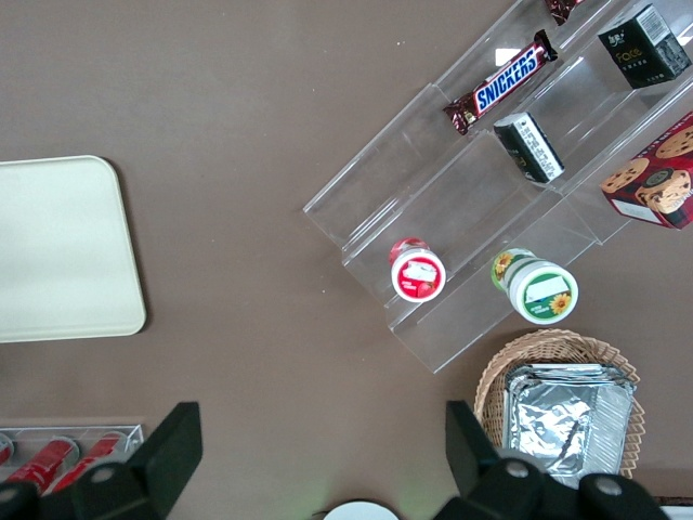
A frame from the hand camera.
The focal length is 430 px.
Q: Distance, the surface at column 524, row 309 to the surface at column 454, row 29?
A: 365mm
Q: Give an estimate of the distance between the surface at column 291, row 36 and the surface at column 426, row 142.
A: 214mm
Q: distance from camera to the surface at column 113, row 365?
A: 662mm
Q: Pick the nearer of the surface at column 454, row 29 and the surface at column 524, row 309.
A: The surface at column 524, row 309
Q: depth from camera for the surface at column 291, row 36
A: 538mm
